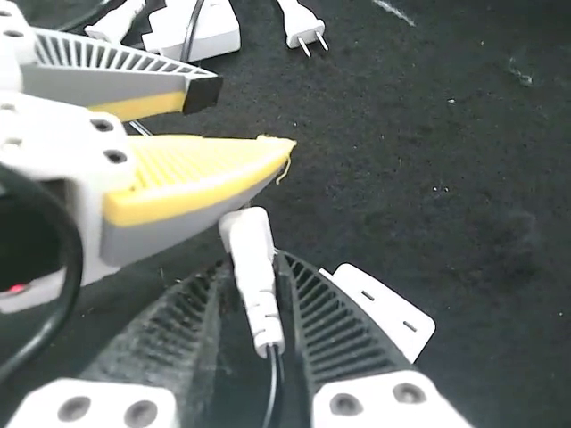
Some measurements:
depth at the white two-prong plug at (252, 283):
0.112 meters
point (558, 62) to the white two-prong plug at (252, 283) straight line:
0.274 meters
point (349, 142) distance from lens:
0.237 meters
